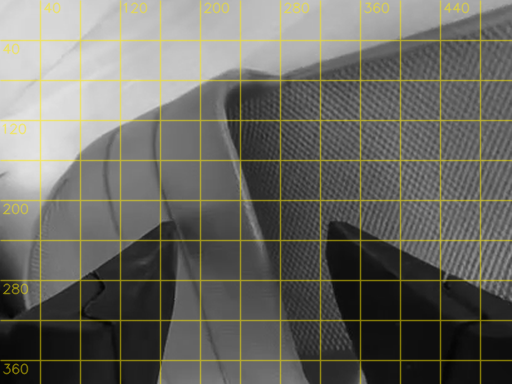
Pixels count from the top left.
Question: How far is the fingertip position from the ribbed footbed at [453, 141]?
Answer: roughly 68 millimeters

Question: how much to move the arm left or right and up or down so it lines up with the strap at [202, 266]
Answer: left 11 millimeters; down 5 millimeters

